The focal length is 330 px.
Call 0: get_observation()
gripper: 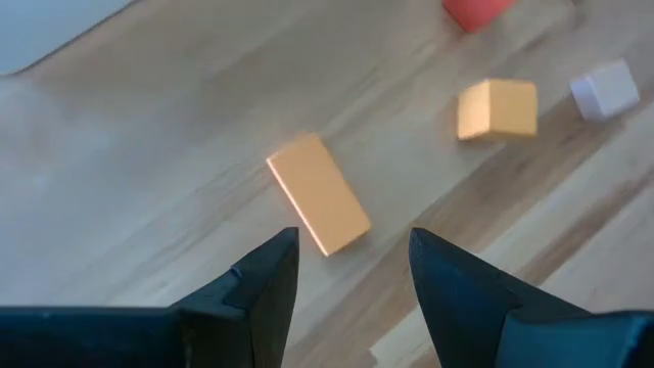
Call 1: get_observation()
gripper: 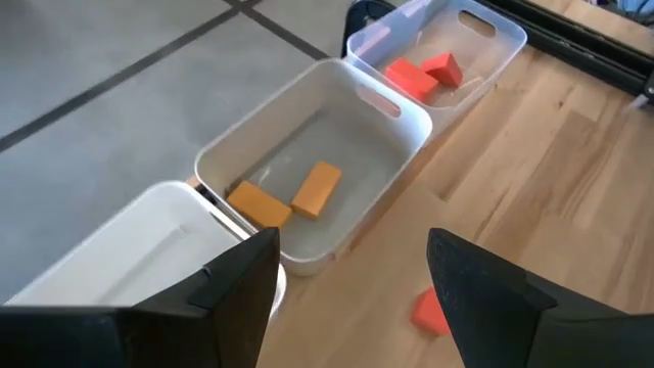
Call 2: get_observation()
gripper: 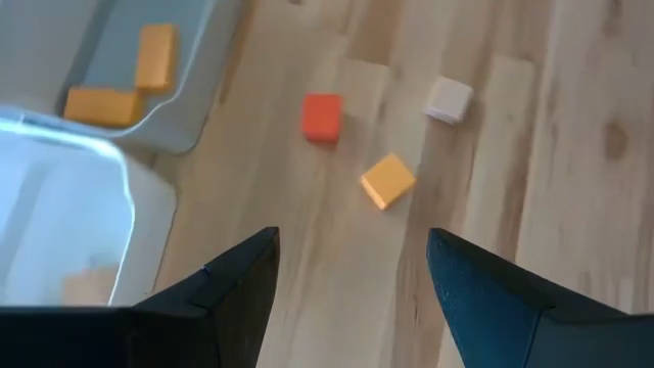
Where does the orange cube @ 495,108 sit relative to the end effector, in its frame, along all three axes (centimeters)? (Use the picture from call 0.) 8.0 cm to the right, 3.4 cm up, 8.7 cm forward.
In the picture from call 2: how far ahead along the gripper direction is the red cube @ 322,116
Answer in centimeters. 16.7 cm.
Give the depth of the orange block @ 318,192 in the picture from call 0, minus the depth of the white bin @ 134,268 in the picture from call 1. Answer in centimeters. -12.6 cm.
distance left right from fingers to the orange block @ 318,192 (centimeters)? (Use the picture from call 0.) 1.6 cm to the left.
